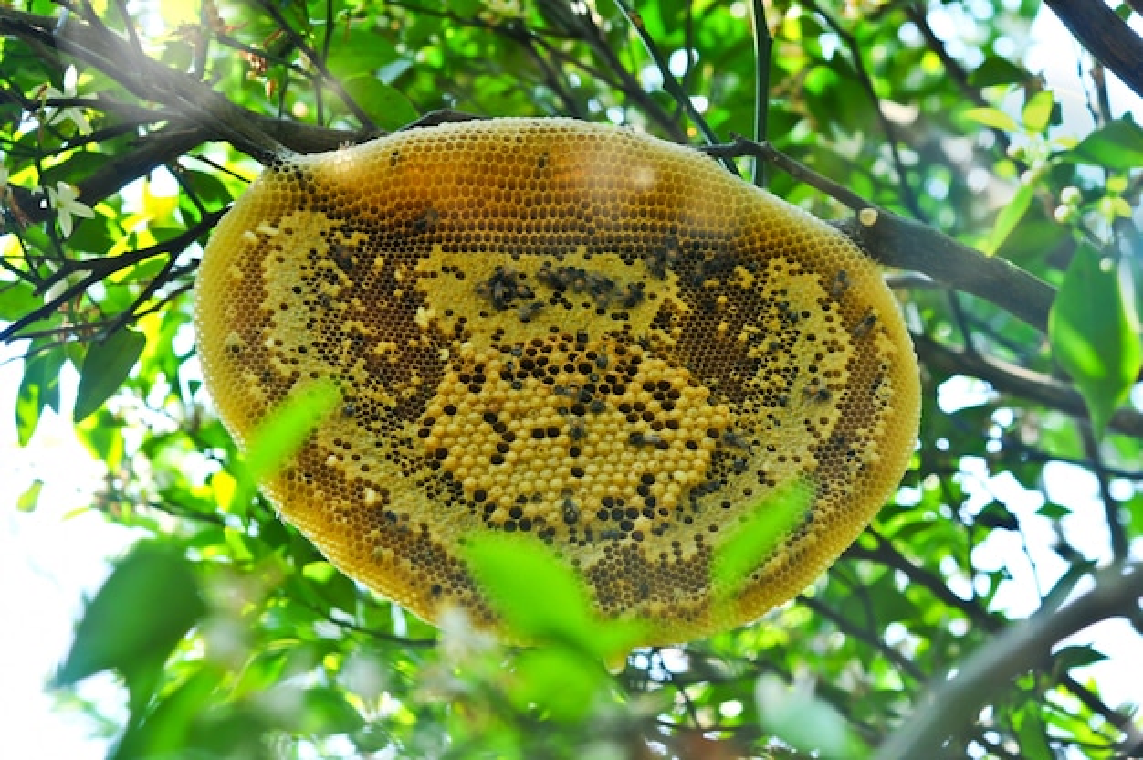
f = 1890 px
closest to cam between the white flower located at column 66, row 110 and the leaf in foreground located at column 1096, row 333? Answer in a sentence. Out of the white flower located at column 66, row 110 and the leaf in foreground located at column 1096, row 333, closest to the camera is the leaf in foreground.
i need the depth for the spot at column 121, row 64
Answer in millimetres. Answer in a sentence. The distance from the camera to the spot at column 121, row 64 is 675 mm.
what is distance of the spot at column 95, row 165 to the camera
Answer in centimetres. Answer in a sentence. In camera coordinates, the spot at column 95, row 165 has a depth of 71.4 cm.
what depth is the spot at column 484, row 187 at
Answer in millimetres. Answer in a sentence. The spot at column 484, row 187 has a depth from the camera of 620 mm.
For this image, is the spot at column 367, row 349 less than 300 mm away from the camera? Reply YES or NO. NO
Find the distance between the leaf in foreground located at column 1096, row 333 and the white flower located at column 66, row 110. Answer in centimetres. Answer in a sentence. distance from the leaf in foreground located at column 1096, row 333 to the white flower located at column 66, row 110 is roughly 39.0 cm
